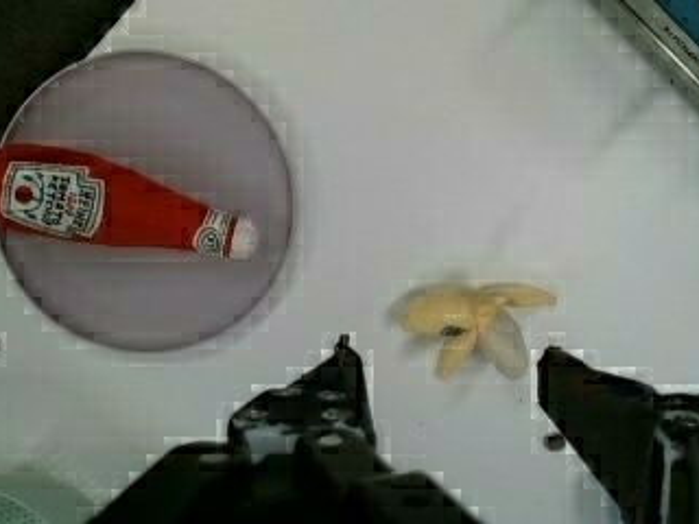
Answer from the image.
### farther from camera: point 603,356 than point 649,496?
yes

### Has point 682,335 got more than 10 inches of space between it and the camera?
yes

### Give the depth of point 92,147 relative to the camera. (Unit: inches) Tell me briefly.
22.3 inches.

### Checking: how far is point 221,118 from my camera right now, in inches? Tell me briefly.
It's about 22.5 inches away.

